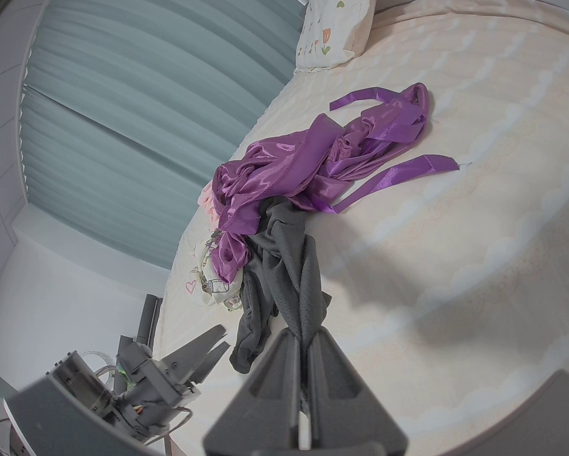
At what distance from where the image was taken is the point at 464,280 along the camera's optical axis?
0.089 m

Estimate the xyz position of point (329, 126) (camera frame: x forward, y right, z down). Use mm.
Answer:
(207, 53, -124)

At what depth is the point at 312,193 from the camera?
0.729 feet

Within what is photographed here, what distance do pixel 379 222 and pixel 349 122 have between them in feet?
0.549

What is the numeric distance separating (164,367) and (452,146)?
34.6 cm

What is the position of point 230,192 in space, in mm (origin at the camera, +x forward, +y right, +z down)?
(243, -72, -47)

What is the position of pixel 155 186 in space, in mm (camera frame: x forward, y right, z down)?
(1626, -1286, -407)

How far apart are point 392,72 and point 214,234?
409 mm

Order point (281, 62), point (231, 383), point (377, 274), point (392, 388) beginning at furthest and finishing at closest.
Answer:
point (281, 62) > point (231, 383) > point (377, 274) > point (392, 388)

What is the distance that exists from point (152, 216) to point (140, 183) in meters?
0.458

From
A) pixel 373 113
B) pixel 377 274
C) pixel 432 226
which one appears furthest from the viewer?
pixel 373 113

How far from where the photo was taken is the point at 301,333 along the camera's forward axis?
8.3 cm

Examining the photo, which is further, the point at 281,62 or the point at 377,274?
the point at 281,62

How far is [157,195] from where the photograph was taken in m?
1.703

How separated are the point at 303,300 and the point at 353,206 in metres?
0.136

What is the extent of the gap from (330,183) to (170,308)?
1036 mm

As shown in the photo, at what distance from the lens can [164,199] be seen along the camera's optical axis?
174.5 centimetres

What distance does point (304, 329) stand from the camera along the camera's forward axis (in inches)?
3.34

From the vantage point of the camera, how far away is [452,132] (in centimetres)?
12.6

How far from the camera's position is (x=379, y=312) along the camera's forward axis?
13.0 cm

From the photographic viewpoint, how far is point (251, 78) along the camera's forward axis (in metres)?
1.102

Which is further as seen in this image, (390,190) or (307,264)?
(390,190)

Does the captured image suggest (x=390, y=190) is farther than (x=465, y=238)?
Yes
